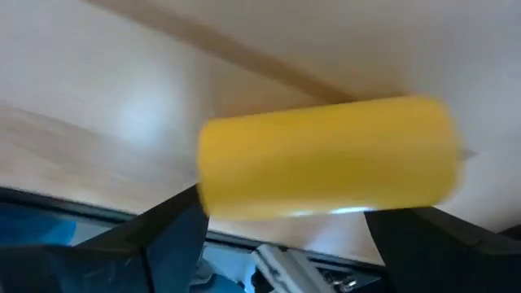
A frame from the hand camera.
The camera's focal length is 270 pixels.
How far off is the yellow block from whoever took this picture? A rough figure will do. 0.07 meters
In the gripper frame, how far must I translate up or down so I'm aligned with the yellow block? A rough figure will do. 0.03 meters up
